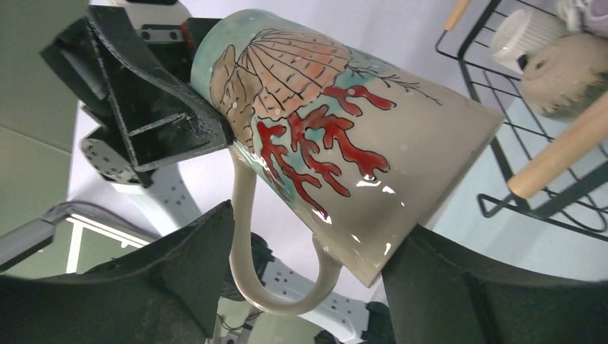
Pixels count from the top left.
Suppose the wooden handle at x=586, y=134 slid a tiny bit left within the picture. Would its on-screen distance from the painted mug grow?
No.
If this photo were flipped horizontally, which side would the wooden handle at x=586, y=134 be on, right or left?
Left.
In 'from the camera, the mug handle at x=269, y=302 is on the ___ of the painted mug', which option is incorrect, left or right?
Right.
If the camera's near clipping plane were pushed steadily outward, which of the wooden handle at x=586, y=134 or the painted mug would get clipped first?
The painted mug.
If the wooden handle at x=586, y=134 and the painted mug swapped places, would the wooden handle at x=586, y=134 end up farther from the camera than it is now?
No.
